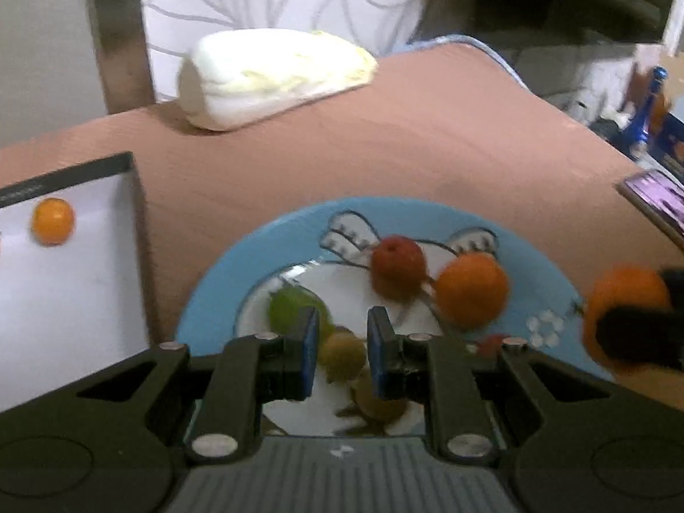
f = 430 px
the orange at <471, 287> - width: 0.039 m
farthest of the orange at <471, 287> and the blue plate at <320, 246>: The blue plate
